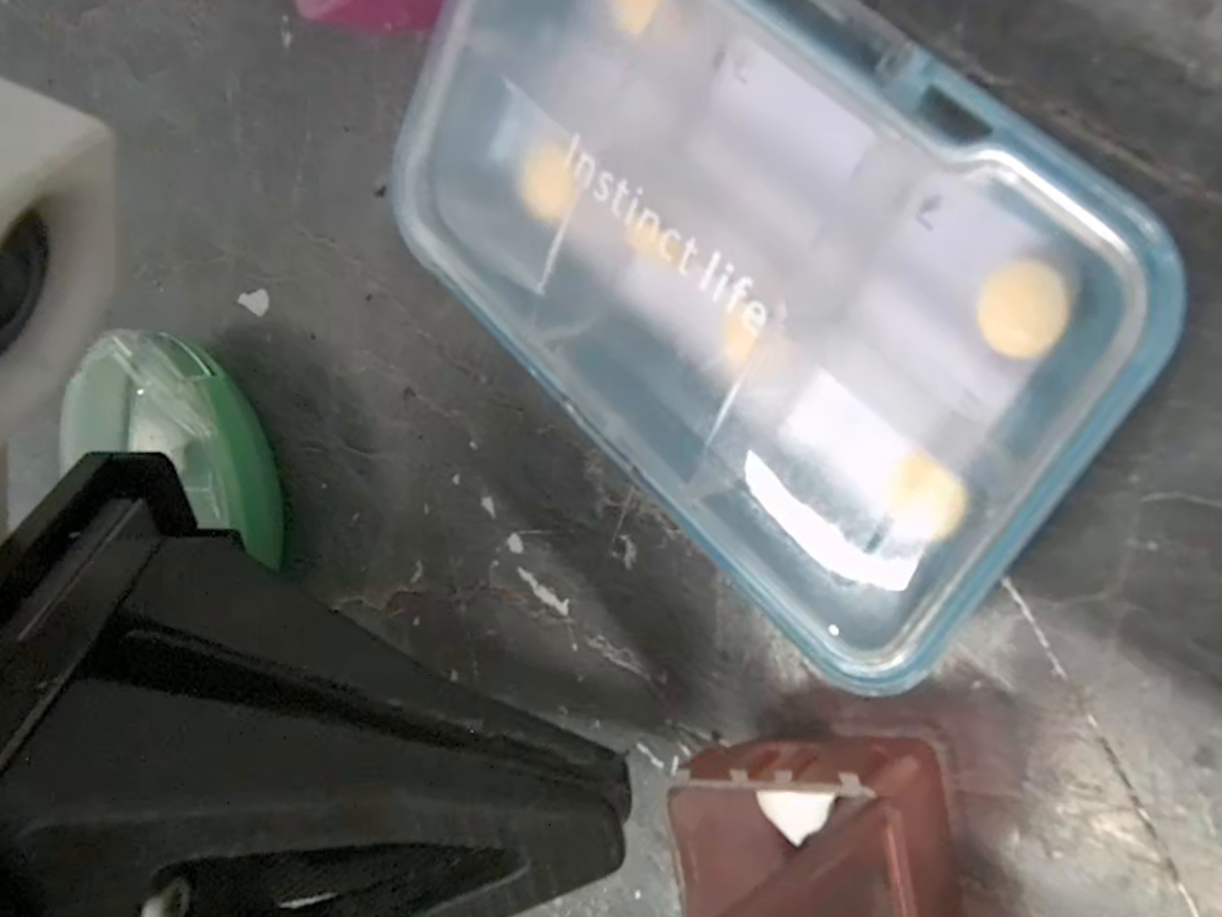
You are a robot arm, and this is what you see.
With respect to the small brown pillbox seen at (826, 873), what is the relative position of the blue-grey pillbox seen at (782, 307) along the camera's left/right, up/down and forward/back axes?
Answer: 0.01 m to the left, 0.07 m up and 0.01 m forward.
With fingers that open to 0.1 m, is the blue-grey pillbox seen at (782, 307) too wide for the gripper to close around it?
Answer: No.
